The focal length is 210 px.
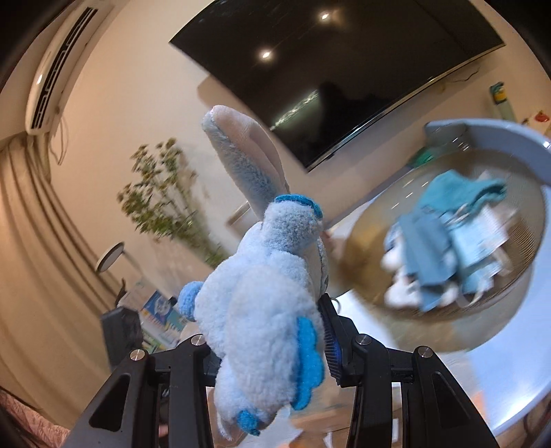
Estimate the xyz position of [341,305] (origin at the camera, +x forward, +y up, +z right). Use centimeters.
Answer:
(21.2, -6.5, 6.8)

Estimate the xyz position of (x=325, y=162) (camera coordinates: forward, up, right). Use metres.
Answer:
(0.533, 0.220, 0.128)

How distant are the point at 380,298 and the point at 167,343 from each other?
85.4 cm

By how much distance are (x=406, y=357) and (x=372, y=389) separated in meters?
0.031

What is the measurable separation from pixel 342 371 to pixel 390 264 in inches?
7.09

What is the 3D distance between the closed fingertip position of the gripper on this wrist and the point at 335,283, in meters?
0.126

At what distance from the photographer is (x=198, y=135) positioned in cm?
54.0

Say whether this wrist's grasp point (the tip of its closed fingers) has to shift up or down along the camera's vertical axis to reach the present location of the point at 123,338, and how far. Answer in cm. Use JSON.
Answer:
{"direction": "down", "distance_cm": 4.5}

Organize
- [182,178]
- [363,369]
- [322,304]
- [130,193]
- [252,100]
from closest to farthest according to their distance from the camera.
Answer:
[363,369]
[322,304]
[252,100]
[130,193]
[182,178]

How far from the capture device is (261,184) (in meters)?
0.094

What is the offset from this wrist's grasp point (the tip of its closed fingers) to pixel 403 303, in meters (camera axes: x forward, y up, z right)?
(0.052, -0.023, 0.126)

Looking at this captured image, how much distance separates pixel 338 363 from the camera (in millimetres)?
70

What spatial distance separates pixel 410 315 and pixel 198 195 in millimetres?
636

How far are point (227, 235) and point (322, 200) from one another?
1.052 feet

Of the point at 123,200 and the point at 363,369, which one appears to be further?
the point at 123,200

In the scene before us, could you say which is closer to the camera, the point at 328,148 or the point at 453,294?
the point at 453,294

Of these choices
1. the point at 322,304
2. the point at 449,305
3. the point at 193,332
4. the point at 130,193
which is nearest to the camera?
the point at 322,304

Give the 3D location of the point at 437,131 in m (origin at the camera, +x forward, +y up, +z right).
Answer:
(0.339, 0.262, 0.372)

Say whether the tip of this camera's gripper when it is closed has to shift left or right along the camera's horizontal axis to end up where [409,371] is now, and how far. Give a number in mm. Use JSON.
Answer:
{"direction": "right", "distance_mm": 50}

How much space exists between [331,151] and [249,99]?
0.222m

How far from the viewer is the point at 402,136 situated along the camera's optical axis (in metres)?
0.456

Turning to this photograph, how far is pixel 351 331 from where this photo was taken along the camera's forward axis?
0.085m

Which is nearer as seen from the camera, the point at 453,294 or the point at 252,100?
the point at 453,294

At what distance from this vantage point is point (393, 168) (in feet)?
1.651

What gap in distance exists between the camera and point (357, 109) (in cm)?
37.1

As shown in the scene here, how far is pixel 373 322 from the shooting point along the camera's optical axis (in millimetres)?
173

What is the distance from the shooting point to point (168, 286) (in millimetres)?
839
